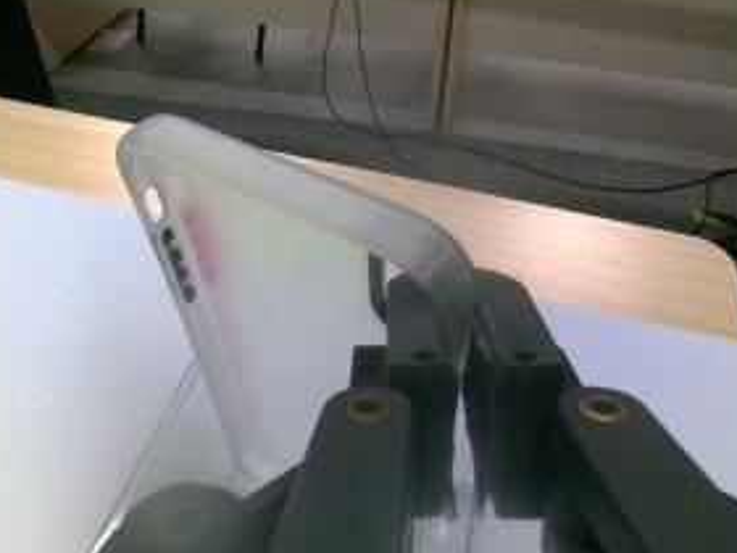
pixel [569, 14] further from lens than pixel [575, 75]
Reply YES or NO.
Answer:
NO.
Estimate, in the real 3D scene, the distance from pixel [188, 22] to pixel [493, 9]. Tell me briefly.
Answer:
About 1.17 m apart.
Depth reading at pixel [6, 61]? Tell me briefly.
Answer:
Approximately 1.28 m.
I'm trying to figure out if pixel [493, 9] or pixel [61, 477] is closer to the camera. Which? Answer in a sentence.
Answer:
It's pixel [61, 477].
Depth reading at pixel [56, 51]? Tell me briefly.
Answer:
1.79 m.
